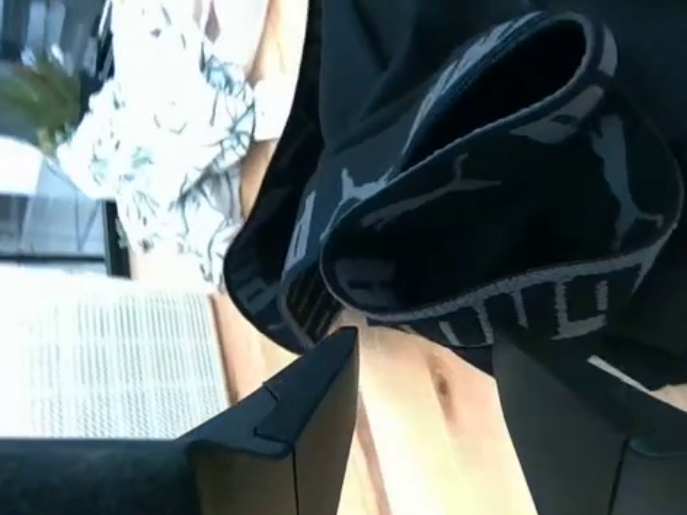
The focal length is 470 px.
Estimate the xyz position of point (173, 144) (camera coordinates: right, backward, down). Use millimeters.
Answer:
(-106, -310, -71)

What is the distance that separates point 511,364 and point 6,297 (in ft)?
0.930

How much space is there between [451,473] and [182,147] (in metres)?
0.242

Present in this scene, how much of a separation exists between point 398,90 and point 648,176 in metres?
0.075

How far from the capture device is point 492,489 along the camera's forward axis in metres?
0.161

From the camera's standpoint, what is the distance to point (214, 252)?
31.0 cm

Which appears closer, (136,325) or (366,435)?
(366,435)

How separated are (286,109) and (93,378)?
0.188m

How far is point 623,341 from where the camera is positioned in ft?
0.377

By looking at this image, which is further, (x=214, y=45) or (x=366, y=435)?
(x=214, y=45)

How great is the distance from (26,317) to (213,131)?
145 mm

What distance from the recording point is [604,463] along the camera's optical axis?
0.060 metres

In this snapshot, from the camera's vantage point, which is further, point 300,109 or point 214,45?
point 214,45

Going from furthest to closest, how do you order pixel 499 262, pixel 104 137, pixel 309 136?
pixel 104 137 > pixel 309 136 > pixel 499 262

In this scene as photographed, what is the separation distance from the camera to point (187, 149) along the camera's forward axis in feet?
0.985

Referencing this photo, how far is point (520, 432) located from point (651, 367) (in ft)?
0.165

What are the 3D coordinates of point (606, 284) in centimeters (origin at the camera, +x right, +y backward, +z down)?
(5.6, -9.4, 0.6)

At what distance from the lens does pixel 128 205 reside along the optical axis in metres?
0.385

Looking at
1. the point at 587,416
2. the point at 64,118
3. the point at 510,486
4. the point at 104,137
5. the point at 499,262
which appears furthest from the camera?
the point at 64,118

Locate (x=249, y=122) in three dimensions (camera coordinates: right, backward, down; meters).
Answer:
(-0.057, -0.296, -0.082)

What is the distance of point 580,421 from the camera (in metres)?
0.066

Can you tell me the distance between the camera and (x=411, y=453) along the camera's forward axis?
0.639ft

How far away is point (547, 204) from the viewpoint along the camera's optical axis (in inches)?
4.38
